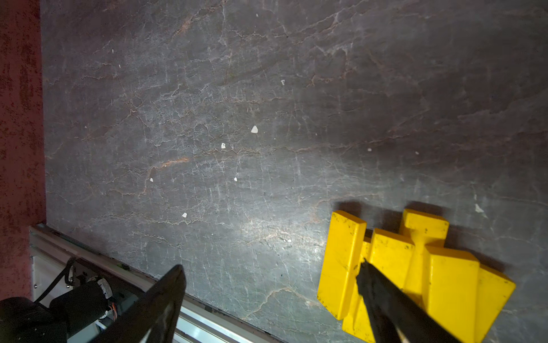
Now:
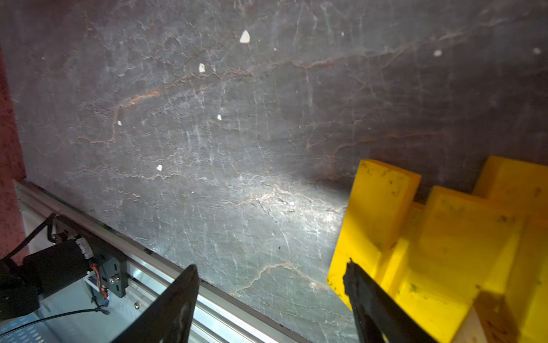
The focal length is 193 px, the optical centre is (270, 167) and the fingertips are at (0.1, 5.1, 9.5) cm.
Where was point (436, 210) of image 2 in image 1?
[375, 243]
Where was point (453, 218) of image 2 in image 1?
[384, 247]
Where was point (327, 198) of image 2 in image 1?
[313, 236]
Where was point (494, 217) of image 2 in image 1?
[403, 246]
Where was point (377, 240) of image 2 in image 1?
[345, 264]
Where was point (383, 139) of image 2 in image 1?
[345, 197]
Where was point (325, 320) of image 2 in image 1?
[318, 332]
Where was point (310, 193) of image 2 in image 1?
[302, 232]
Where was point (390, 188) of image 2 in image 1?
[349, 230]
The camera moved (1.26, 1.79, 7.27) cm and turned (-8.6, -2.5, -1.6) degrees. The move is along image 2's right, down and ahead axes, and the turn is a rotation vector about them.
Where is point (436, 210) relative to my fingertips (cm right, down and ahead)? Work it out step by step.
Same point in image 1: (375, 243)
Lens distortion: small
With the camera's turn undone = (375, 243) rotated by (8.6, 2.5, 1.6) degrees = (379, 215)
Shift in x = 379 - 436 = -57 px
Pixels from centre = 379 - 270 = 109 px
Depth = (focal length · move right - pixels from centre · move ahead) / shift = (193 · 1.26 - 109 · 7.27) / (-57) = (243.18 - 792.43) / (-57) = -549.25 / (-57) = 9.6 cm
Right of the camera = (x - centre x) · depth / focal length = (436 - 270) · 9.6 / 193 = 8.3 cm
Down from the camera = (y - centre y) · depth / focal length = (210 - 167) · 9.6 / 193 = 2.1 cm
From the fingertips = (right, down, depth) - fingertips = (8.3, 2.1, 9.6) - (0.1, 5.1, 9.5) = (8.2, -3.0, 0.1) cm
Would closing now pinch that exact spot? no
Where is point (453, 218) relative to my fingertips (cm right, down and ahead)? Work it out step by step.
Same point in image 1: (384, 247)
Lens distortion: small
With the camera's turn undone = (384, 247) rotated by (8.6, 2.5, 1.6) degrees = (388, 220)
Shift in x = 388 - 453 = -65 px
Pixels from centre = 388 - 270 = 118 px
Depth = (focal length · move right - pixels from centre · move ahead) / shift = (193 · 1.26 - 118 · 7.27) / (-65) = (243.18 - 857.86) / (-65) = -614.68 / (-65) = 9.5 cm
Right of the camera ≈ 9.0 cm
Down from the camera ≈ 2.3 cm
From the fingertips = (right, down, depth) - fingertips = (9.0, 2.3, 9.5) - (0.1, 5.1, 9.5) = (8.9, -2.8, 0.0) cm
Would closing now pinch that exact spot? no
